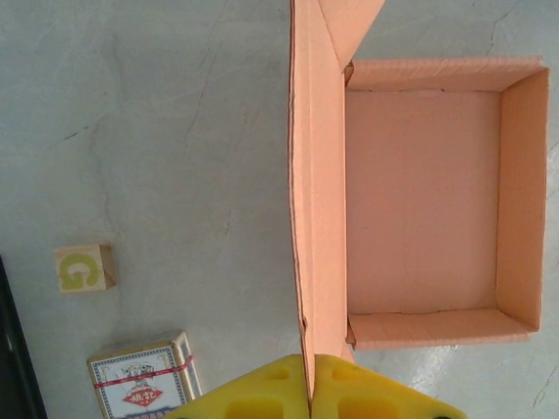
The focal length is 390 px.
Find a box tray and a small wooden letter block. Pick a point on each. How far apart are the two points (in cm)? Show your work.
Box tray: at (422, 202), depth: about 24.1 cm
Small wooden letter block: at (84, 268), depth: about 23.8 cm
Difference across the image: about 21.4 cm
Depth difference = 24.1 - 23.8 = 0.3 cm
Straight-line distance = sqrt(difference across the image^2 + depth difference^2) = sqrt(21.4^2 + 0.3^2) = 21.4 cm
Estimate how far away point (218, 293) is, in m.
0.254
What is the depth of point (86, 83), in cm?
24.0
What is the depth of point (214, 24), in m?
0.235
